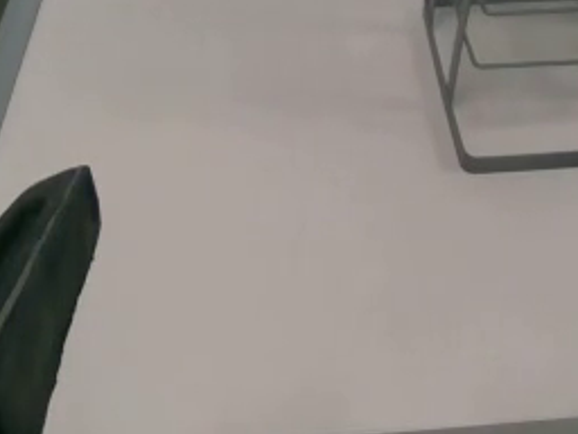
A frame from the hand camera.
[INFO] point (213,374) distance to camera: 13.4 inches
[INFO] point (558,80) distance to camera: 18.0 inches
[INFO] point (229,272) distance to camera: 14.8 inches
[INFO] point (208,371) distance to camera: 13.4 inches
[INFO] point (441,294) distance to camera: 14.2 inches
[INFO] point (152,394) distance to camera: 13.2 inches
